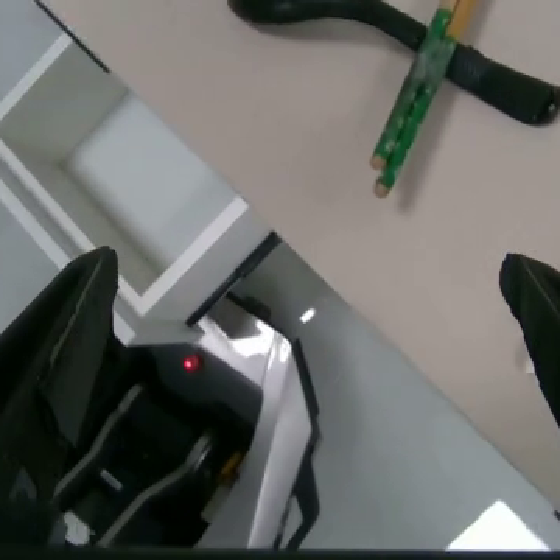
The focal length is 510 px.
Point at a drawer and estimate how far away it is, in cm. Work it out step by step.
Position in the image: (129, 195)
Edges: (12, 88), (216, 285)
Apparent size = √((216 − 12)² + (285 − 88)²) = 284 px
Physical size ≈ 35.1 cm
Distance from the camera = focal length × physical size / apparent size = 510 × 35.1 / 284 = 63.0 cm
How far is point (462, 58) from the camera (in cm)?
22.7
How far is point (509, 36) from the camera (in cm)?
23.5
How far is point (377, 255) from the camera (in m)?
0.231
